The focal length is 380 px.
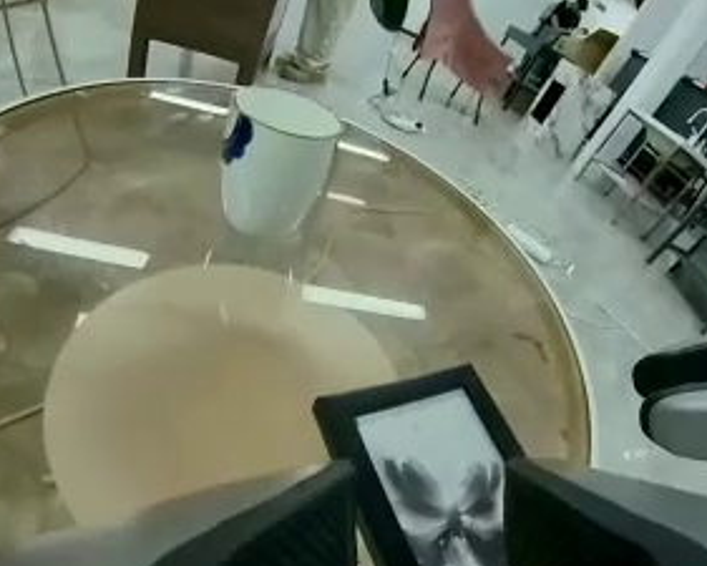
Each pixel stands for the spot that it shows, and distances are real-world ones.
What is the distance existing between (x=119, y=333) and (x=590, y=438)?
1.680 ft

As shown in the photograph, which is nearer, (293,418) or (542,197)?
(293,418)

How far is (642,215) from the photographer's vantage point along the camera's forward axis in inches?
108.11

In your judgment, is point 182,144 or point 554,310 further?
point 182,144

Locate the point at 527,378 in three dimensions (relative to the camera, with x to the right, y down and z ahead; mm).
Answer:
(166, 95, 338)

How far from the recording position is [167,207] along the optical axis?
18.12 inches

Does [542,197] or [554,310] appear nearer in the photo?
[554,310]

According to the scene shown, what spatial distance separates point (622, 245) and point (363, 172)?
2325mm

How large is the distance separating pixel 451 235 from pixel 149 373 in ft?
1.34

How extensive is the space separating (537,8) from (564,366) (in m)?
6.01

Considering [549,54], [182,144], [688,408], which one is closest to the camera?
[688,408]

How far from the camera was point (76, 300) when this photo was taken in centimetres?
42.0

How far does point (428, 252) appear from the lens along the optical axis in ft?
1.60

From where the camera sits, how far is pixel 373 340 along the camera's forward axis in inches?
21.88

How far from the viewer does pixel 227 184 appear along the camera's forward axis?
259 mm

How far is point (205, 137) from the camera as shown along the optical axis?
0.45m

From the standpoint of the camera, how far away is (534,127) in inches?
125.50

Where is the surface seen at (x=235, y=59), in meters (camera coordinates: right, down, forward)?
(-0.428, -0.764, 1.209)

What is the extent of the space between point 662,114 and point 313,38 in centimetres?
289.9

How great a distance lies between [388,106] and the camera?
81.95 inches

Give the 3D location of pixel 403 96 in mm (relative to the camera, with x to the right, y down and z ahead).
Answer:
(305, -1244, 2369)

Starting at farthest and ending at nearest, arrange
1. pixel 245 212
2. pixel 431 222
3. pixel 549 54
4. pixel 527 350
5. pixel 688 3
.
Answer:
pixel 549 54 → pixel 688 3 → pixel 431 222 → pixel 527 350 → pixel 245 212

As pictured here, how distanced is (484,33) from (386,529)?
2.82 meters
